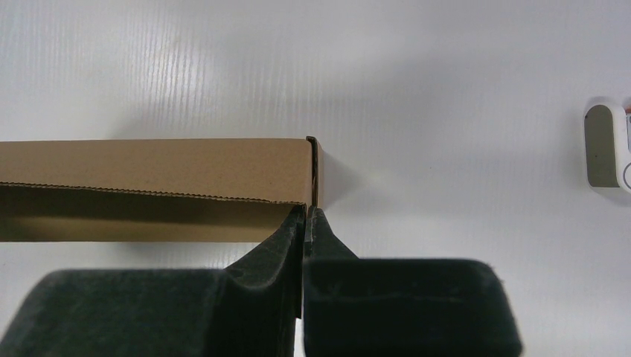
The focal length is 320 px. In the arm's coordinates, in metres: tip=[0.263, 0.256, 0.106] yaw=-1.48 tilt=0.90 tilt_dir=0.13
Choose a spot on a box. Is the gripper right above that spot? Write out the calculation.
Box: pixel (187, 190)
Where the gripper would land: (321, 204)
Offset right in the image ≈ -0.055 m
Offset up in the image ≈ 0.012 m
Image right, in the arm's axes = (cos(yaw), sin(yaw)) = (cos(-1.48), sin(-1.48)) = (0.091, -0.996)
Image up, in the arm's axes = (-sin(yaw), cos(yaw)) = (0.996, 0.091)
Move = offset right × image right + offset up × image up = -0.055 × (0.091, -0.996) + 0.012 × (0.996, 0.091) = (0.007, 0.056) m
New position = tip + move = (0.263, 0.256) + (0.007, 0.056) = (0.270, 0.312) m
Length of the move = √(0.007² + 0.056²) = 0.056 m
Lined up (within 0.02 m)? 0.056 ≥ 0.02, so no
